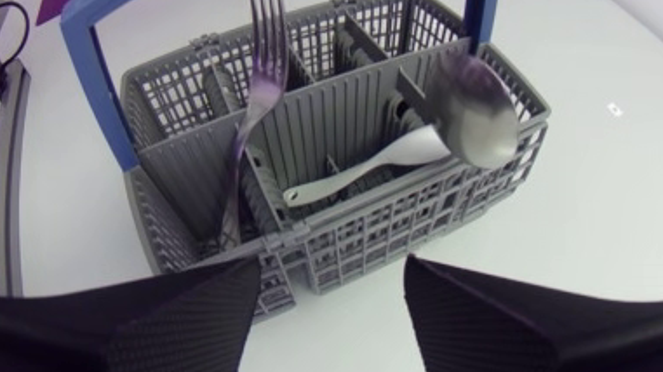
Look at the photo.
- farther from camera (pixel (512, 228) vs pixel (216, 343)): Pixel (512, 228)
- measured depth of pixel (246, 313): 0.11m
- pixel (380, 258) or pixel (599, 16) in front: Pixel (380, 258)
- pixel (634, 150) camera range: 0.32m
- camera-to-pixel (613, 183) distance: 0.30m
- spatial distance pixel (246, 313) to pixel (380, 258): 0.15m
